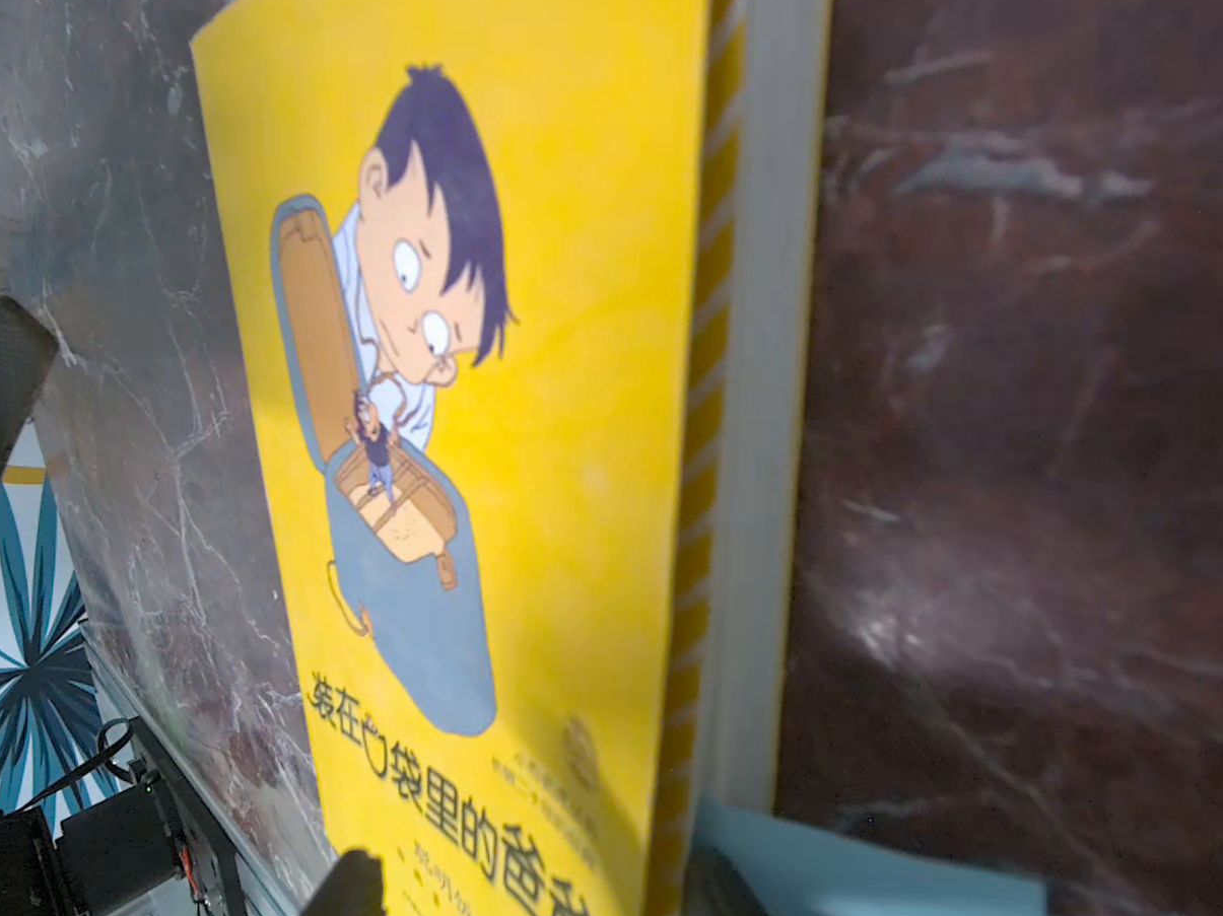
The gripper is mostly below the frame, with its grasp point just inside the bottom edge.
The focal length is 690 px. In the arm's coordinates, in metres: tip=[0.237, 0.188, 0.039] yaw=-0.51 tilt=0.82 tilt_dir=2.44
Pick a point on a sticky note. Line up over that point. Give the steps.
Sticky note: pixel (888, 910)
Going straight down, the gripper lands at: (599, 827)
Error right in the image ≈ 0.036 m
Error up in the image ≈ 0.002 m
Image right, in the arm's axes = (cos(yaw), sin(yaw)) = (cos(-0.51), sin(-0.51)) = (0.873, -0.488)
Image up, in the arm's axes = (-sin(yaw), cos(yaw)) = (0.488, 0.873)
Move = error right × image right + error up × image up = 0.036 × (0.873, -0.488) + 0.002 × (0.488, 0.873) = (0.032, -0.016) m
New position = tip + move = (0.237, 0.188) + (0.032, -0.016) = (0.269, 0.172) m
Distance to move = √(0.032² + (-0.016)²) = 0.036 m
Already lined up (within 0.02 m)? 0.036 ≥ 0.02, so no
